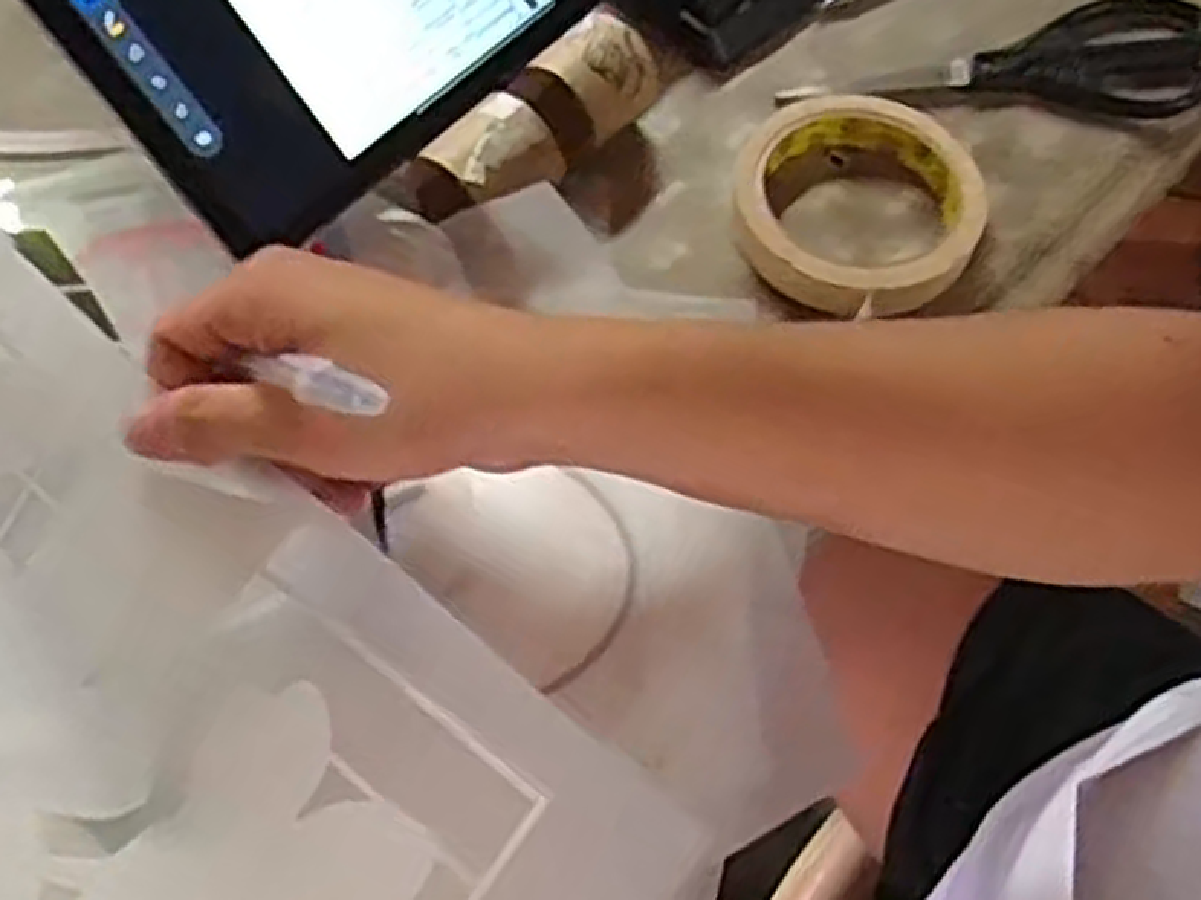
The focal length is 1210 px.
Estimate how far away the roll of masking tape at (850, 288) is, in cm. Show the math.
Endpoints: (732, 207), (988, 207)
Real size ≈ 10.1 cm
Size in pixels = 988 - 732 = 256 px
Depth = focal length * real size / size in pixels = 1210 * 10.1 / 256 = 47.7 cm
